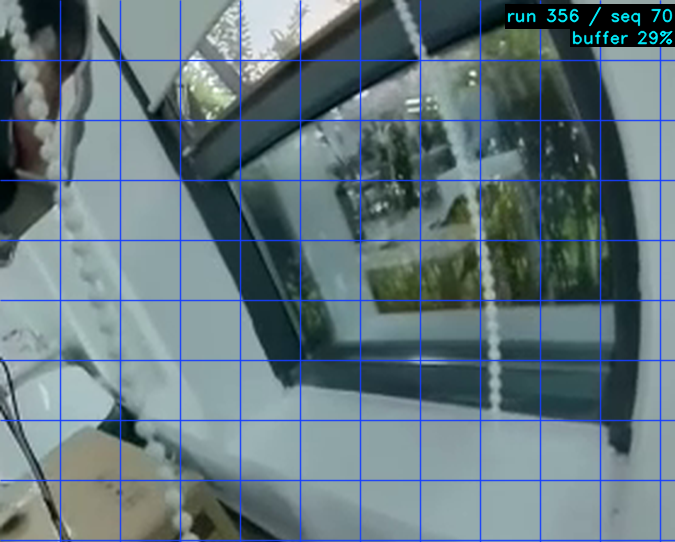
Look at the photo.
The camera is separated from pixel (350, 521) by 566 millimeters.
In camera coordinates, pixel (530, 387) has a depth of 642 millimeters.
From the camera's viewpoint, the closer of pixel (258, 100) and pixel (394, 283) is pixel (258, 100).
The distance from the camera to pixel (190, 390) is 744 millimeters.
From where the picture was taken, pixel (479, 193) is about 747 millimeters away.
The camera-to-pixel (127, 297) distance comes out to 708 millimeters.
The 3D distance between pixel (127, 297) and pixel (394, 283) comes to 626 millimeters.
